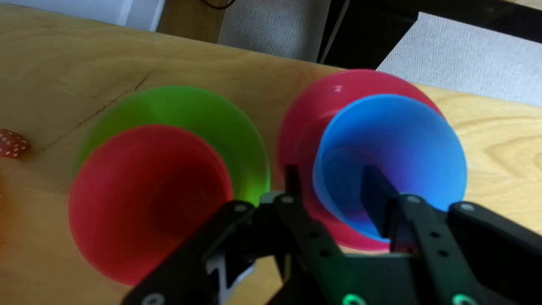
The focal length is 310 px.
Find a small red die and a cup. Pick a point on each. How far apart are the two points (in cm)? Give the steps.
Small red die: pixel (14, 144), depth ~ 22.4 cm
Cup: pixel (151, 187), depth ~ 21.5 cm
Gap in the image plane ~ 10.7 cm
Depth gap = 22.4 - 21.5 = 0.9 cm
Straight-line distance = sqrt(gap in the image plane**2 + depth gap**2) = sqrt(10.7**2 + 0.9**2) = 10.7 cm
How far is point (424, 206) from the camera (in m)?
0.121
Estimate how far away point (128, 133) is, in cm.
15.3
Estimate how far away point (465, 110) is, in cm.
26.0
